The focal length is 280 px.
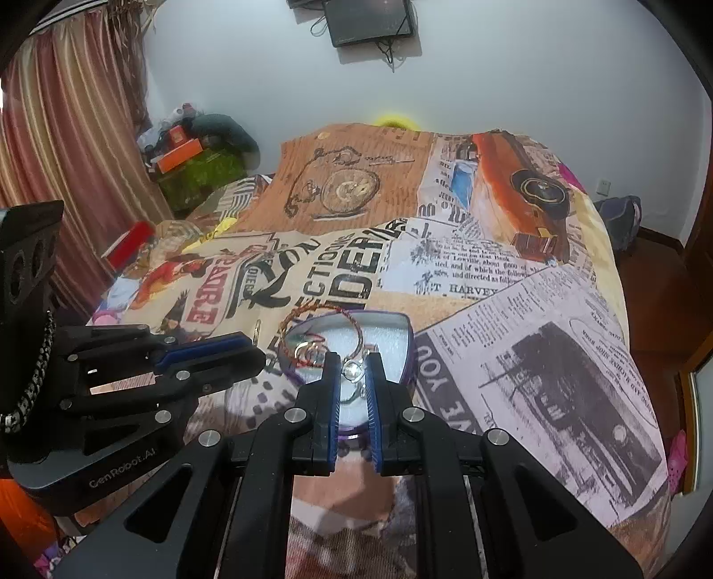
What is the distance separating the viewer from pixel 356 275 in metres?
0.28

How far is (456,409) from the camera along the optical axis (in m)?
0.17

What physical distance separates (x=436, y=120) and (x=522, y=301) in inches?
50.52

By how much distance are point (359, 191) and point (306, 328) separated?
16.52 inches

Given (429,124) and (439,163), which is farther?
(429,124)

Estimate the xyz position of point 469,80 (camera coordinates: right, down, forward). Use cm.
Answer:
(57.2, -99.6, 89.6)

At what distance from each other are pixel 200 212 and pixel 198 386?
1200 millimetres

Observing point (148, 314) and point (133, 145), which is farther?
point (133, 145)

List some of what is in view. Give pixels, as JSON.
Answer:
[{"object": "wall screen", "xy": [368, 20]}, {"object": "silver ring", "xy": [352, 371]}]

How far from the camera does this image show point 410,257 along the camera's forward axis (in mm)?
279

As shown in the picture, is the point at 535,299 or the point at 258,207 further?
the point at 258,207

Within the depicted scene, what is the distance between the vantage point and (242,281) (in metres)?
0.34

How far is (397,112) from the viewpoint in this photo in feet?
3.79

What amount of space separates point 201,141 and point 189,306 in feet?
4.75

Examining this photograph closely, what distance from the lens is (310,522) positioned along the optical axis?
0.12m

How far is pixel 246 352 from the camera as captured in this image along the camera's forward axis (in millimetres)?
132

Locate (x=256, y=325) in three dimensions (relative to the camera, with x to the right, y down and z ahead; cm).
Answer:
(-8.7, 3.0, 25.6)

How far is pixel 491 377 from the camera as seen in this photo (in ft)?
0.58
